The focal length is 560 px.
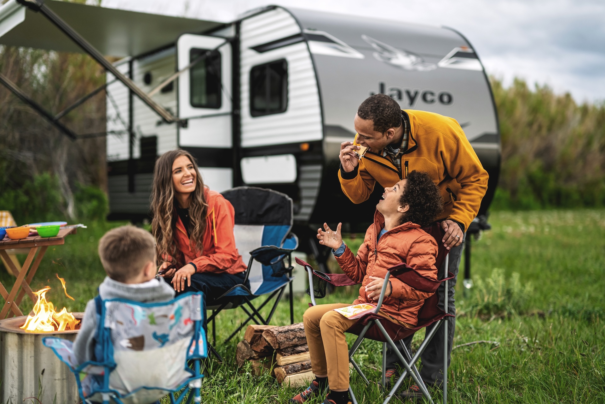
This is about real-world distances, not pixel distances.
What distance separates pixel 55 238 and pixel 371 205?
3035 millimetres

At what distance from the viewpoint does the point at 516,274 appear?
497 cm

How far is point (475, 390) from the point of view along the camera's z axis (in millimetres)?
2799

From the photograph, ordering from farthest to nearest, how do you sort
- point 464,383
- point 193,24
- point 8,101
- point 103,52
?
point 8,101 > point 103,52 > point 193,24 > point 464,383

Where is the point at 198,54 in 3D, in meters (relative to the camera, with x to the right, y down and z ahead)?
(-1.05, -1.49, 5.70)

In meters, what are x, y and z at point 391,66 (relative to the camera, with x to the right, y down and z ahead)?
(0.85, -1.30, 5.38)

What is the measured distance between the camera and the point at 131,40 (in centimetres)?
645

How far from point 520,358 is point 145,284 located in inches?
90.8

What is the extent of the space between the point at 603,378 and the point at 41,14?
18.1 ft

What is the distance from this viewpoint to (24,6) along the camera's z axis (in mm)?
4660

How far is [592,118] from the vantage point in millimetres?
22594

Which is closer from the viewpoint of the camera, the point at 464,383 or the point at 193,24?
the point at 464,383

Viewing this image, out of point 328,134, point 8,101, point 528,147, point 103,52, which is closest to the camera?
point 328,134

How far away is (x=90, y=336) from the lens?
5.90 feet

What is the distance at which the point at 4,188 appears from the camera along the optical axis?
9.20 meters

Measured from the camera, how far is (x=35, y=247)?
2.75 m

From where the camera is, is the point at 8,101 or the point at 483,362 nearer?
the point at 483,362

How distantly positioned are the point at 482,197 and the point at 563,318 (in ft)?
7.02

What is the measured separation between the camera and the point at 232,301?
307 centimetres

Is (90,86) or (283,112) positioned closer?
(283,112)

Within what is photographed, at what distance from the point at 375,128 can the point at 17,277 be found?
196 centimetres

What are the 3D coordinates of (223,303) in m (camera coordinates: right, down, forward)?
(-0.42, 0.54, 3.02)

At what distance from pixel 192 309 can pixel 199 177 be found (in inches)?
50.0
